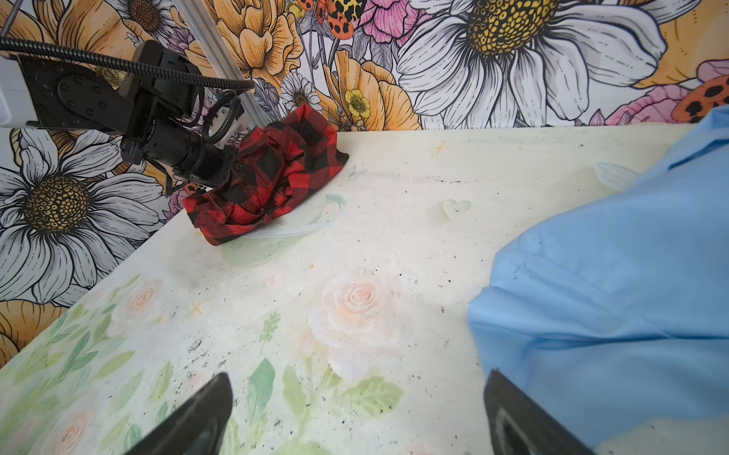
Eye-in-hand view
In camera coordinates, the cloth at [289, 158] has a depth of 44 cm.
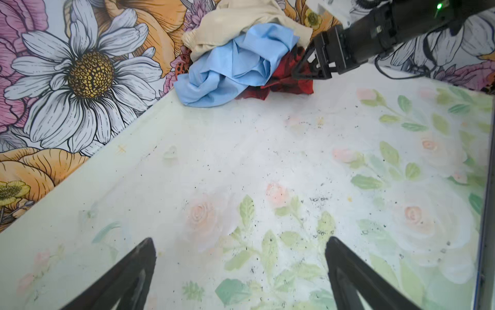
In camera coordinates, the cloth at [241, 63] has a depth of 39 cm.
